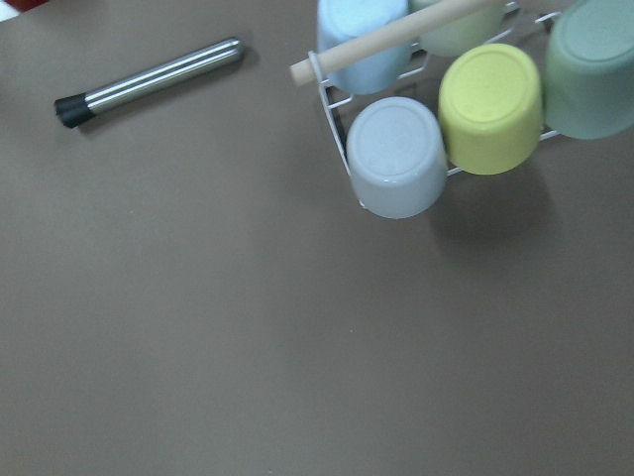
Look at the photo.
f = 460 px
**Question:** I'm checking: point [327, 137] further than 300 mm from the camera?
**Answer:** yep

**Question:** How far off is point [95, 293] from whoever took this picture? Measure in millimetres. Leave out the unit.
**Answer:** 483

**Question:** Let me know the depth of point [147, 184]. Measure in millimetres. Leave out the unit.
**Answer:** 486

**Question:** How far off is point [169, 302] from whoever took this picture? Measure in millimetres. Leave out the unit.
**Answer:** 467

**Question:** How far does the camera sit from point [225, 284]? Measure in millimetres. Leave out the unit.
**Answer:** 459

